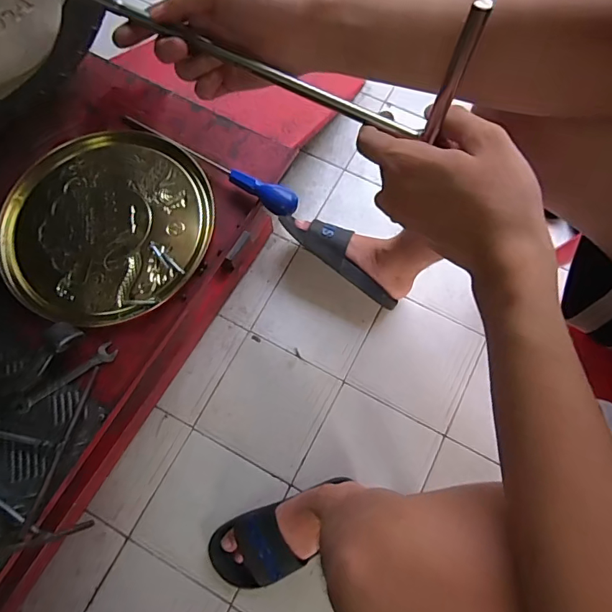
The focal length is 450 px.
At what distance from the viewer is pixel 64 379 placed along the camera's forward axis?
50.8cm

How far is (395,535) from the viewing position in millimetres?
277

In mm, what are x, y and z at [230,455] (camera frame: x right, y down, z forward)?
(-133, 262, 799)

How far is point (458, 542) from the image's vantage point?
0.267 meters

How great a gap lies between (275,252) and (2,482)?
0.579 meters

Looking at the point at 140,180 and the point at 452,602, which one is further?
the point at 140,180

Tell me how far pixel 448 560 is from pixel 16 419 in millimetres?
456

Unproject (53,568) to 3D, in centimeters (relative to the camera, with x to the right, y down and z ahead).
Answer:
(-40.3, 41.8, 72.7)

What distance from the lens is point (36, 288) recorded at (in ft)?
1.768

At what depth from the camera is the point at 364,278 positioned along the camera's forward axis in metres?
0.802

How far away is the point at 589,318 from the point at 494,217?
0.250 meters

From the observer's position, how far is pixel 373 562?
0.273 metres

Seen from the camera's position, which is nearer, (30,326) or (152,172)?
(30,326)

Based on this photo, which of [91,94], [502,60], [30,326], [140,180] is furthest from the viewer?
[91,94]

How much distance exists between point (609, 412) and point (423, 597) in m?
0.256

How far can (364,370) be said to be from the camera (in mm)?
835

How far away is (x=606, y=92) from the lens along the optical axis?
310 mm

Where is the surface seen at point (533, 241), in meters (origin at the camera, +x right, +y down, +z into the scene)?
(0.126, -0.036, 0.251)

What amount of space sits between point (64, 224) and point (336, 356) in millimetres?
494

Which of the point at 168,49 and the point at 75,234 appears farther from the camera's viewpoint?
the point at 75,234

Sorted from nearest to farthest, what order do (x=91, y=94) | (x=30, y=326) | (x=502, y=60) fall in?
(x=502, y=60) → (x=30, y=326) → (x=91, y=94)

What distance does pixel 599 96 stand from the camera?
315 millimetres

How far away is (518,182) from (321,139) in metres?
0.765
